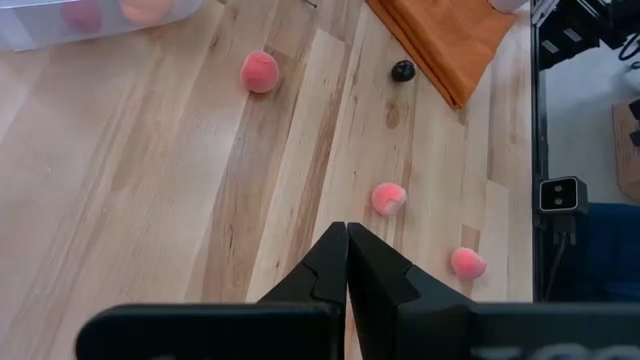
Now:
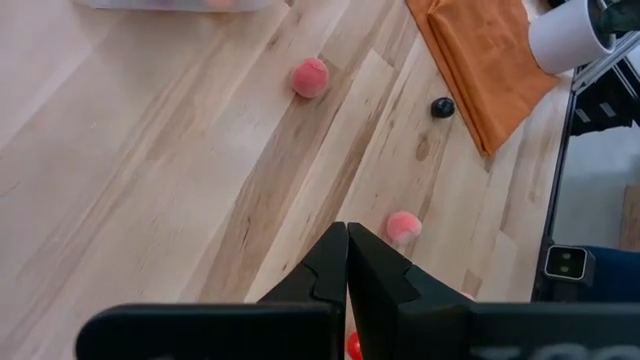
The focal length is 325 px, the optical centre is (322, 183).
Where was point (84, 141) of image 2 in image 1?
[42, 188]
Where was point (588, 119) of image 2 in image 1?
[556, 49]
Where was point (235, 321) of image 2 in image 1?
on the gripper
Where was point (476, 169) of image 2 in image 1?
[451, 124]
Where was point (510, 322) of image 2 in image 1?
on the gripper
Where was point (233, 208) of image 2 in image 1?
[212, 219]
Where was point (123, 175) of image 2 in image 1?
[91, 212]
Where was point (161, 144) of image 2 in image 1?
[123, 173]
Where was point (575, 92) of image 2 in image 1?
[536, 25]
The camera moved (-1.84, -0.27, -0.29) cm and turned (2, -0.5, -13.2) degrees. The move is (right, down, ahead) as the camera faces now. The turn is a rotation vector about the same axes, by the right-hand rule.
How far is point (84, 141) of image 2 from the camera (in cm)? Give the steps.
Match in image 1: (42, 188)
Lens distortion: small
Corrected for the turn = (42, 188) rotated by (-2, 0.5, 13.2) degrees = (52, 136)
Shift in x = 52 - 84 = -32 px
Pixels from centre = 52 - 322 = -270 px
Depth = (focal length * move right - pixels from centre * move ahead) / shift = (325 * (-1.84) - (-270) * (-0.29)) / (-32) = (-598 - 78.3) / (-32) = -676.3 / (-32) = 21.1 cm
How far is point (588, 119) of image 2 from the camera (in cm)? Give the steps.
Match in image 1: (556, 49)
Lens distortion: small
Corrected for the turn = (556, 49) rotated by (-2, 0.5, 13.2) degrees = (581, 118)
Shift in x = 581 - 588 = -7 px, too small to triangulate
Depth: about 71.2 cm
